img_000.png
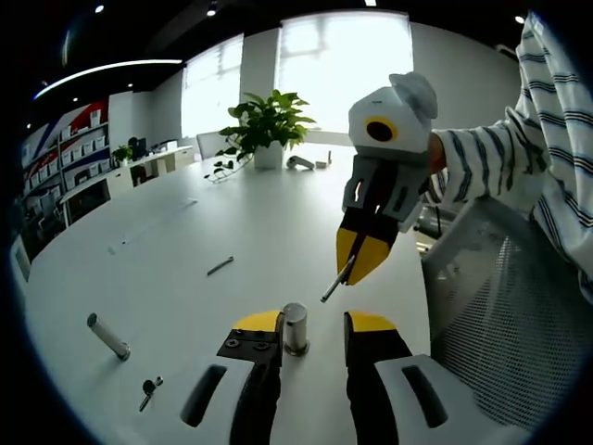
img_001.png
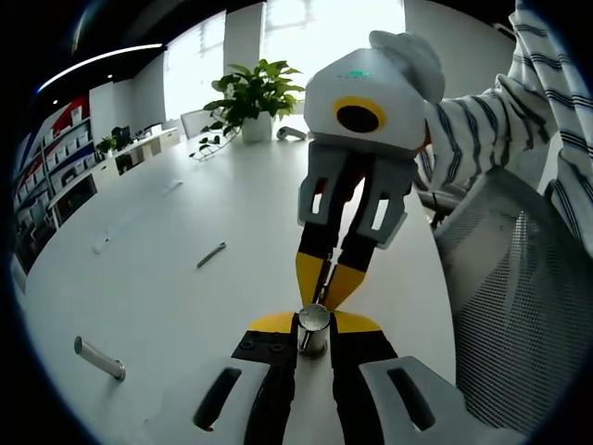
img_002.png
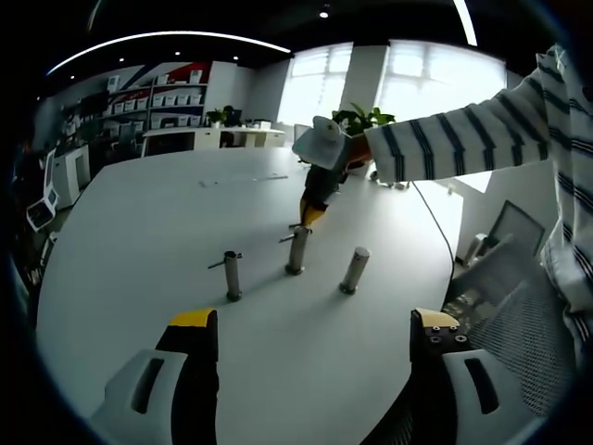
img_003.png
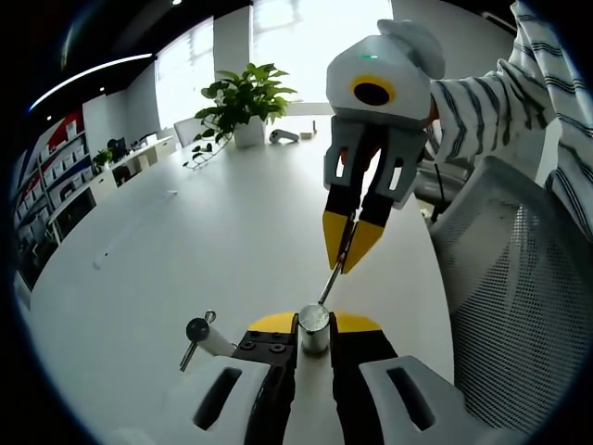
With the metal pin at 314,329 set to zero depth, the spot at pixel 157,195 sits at 319 mm.
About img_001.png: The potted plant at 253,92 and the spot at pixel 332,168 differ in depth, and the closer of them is the spot at pixel 332,168.
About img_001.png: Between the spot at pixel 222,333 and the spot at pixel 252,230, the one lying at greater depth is the spot at pixel 252,230.
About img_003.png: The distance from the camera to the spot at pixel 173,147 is 2323 mm.
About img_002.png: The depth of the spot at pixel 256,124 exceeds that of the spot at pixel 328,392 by 3166 mm.
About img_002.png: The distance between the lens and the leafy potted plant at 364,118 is 818 mm.
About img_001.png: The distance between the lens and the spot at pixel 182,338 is 140 mm.
